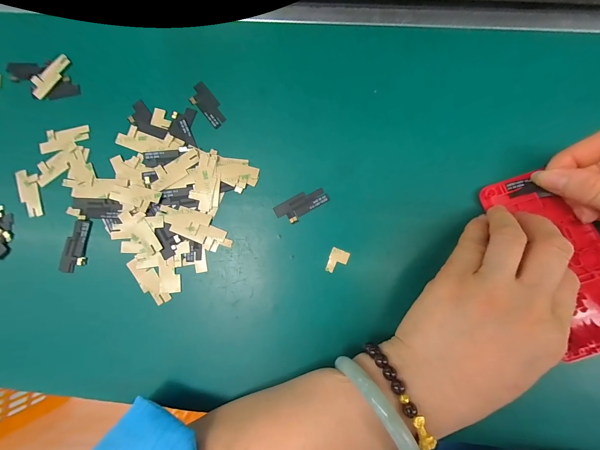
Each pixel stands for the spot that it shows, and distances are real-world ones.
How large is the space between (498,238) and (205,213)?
193 mm

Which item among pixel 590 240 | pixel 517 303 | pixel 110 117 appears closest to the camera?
pixel 517 303

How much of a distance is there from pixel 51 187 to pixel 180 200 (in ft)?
0.35

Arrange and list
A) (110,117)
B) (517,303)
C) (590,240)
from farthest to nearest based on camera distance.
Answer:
(110,117) > (590,240) > (517,303)

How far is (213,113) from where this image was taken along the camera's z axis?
8.63 inches

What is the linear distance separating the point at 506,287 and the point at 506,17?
21.8 cm

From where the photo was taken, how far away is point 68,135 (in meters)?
0.22

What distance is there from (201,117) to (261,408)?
208 millimetres

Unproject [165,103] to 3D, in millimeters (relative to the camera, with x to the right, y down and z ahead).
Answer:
(-108, -99, 221)

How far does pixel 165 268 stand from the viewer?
0.20 metres

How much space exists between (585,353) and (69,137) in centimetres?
39.7

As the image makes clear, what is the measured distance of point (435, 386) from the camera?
0.14 metres

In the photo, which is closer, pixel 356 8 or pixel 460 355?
pixel 460 355

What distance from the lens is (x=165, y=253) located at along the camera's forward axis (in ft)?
0.67

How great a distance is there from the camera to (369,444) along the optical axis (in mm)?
140

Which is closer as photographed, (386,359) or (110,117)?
(386,359)

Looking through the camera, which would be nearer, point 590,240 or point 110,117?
point 590,240

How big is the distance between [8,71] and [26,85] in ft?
0.08

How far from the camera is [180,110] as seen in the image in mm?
220

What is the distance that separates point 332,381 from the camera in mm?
151

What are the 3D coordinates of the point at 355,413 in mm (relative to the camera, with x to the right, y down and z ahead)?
(29, 98, 143)

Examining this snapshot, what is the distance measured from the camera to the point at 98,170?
0.22m

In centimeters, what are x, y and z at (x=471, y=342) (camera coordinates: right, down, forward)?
(8.9, 6.1, 14.1)
